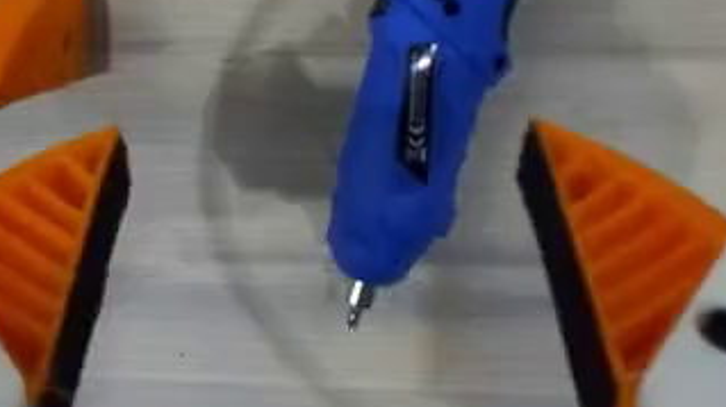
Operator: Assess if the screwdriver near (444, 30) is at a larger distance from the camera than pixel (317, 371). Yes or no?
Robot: no
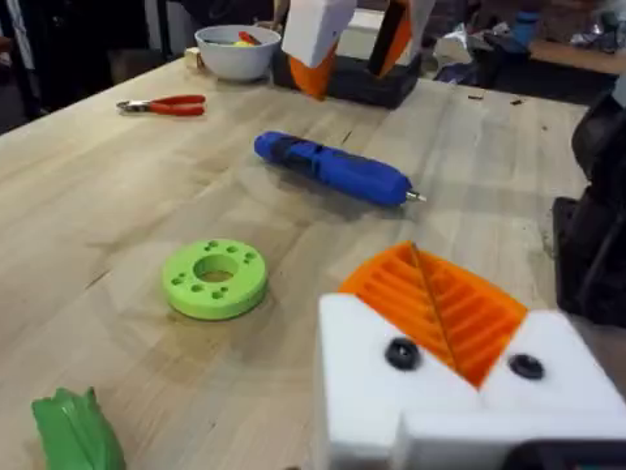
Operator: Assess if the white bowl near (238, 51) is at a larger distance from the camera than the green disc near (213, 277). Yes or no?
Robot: yes
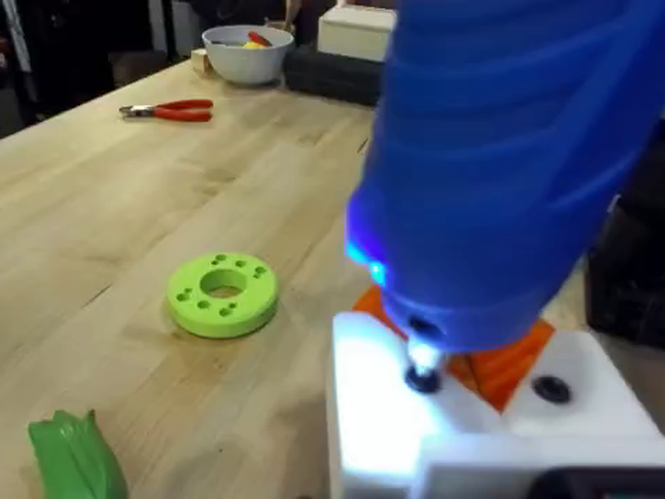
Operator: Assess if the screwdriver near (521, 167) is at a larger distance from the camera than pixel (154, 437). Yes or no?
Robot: no
